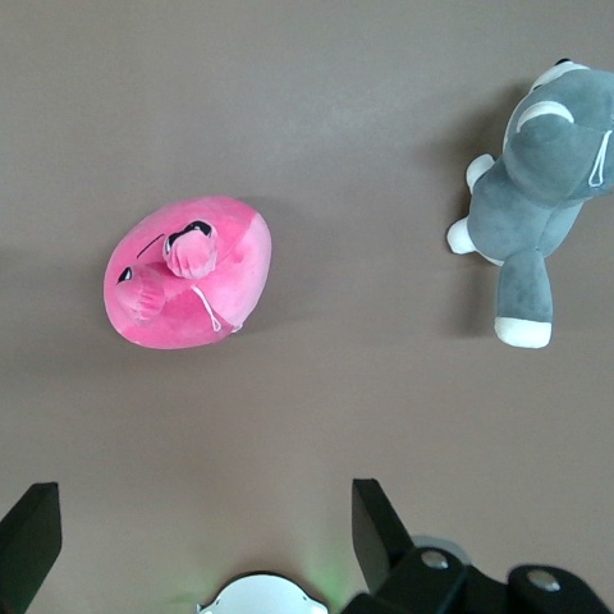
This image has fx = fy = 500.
- sideways and up-down TCP shift to the pink toy located at <189, 282>: left 0.031 m; up 0.051 m
- the pink toy located at <189, 282> depth estimate: 0.445 m
